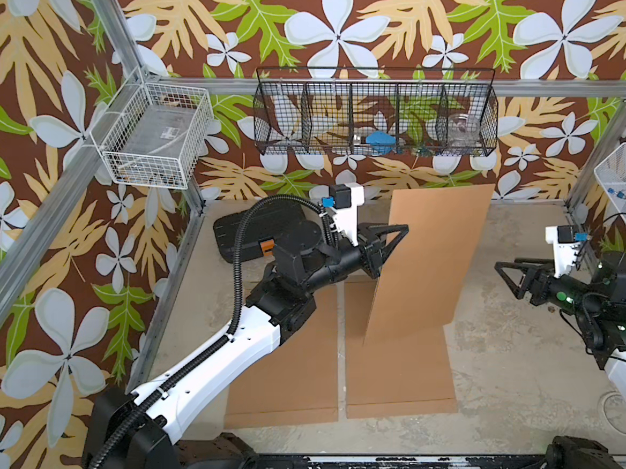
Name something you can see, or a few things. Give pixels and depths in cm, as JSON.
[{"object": "white wire basket", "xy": [173, 127], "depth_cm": 88.7}, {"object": "blue object in basket", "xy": [381, 143], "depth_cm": 95.8}, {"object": "black wire basket", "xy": [386, 112], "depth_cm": 101.1}]
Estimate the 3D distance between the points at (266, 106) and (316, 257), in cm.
57.9
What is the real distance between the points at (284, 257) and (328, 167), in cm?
69.9
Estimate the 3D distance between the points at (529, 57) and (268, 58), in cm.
60.5
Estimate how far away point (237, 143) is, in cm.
110.1
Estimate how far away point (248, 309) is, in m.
0.543
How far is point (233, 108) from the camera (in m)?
1.017
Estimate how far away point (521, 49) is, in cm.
90.0
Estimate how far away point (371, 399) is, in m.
0.862
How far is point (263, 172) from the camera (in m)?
1.187
